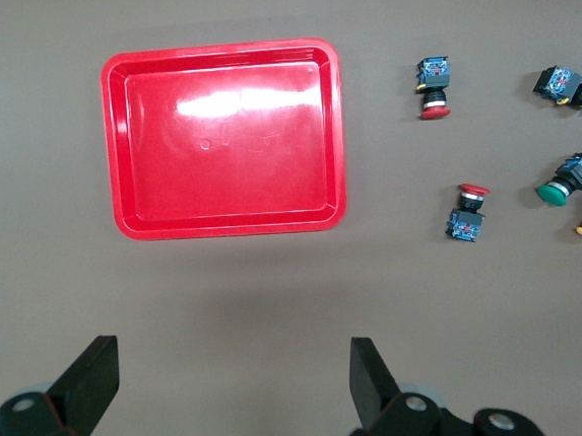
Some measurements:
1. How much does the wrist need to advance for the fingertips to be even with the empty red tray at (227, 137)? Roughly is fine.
Roughly 42 centimetres ahead of the tips.
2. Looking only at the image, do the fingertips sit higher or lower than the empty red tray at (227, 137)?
The fingertips are lower in the image.
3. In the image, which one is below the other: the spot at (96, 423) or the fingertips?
The spot at (96, 423) appears below the fingertips in the image.
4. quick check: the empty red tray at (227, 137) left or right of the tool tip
Should be left.
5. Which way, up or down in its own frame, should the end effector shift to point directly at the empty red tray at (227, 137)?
Shift up.
